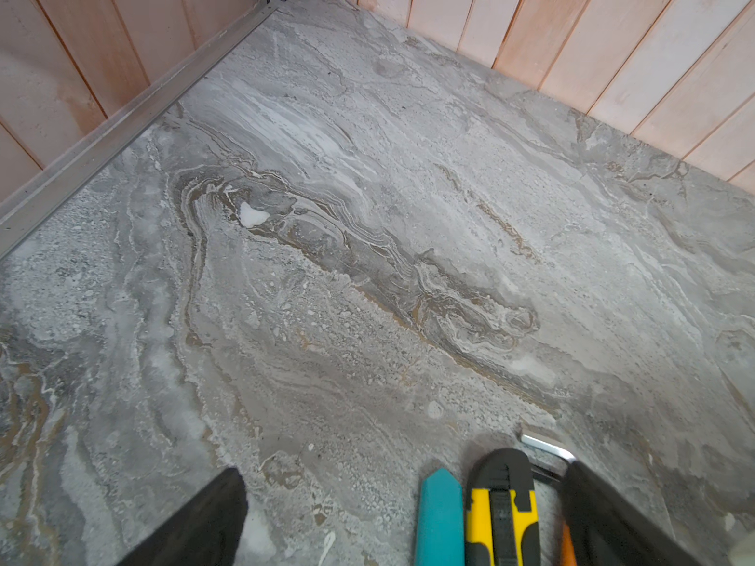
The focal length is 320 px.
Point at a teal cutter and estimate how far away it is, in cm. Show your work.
Position in the image: (439, 526)
Opposite edges: (417, 523), (463, 523)
Size in the image = 463 - 417 = 46 px
True size ≈ 2.5 cm
Distance = focal length * true size / size in the image = 320 * 2.5 / 46 = 17.4 cm
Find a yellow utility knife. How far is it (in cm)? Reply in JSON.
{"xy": [500, 520], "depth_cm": 17.5}
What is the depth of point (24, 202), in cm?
25.3
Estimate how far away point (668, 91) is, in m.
0.387
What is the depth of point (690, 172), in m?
0.395
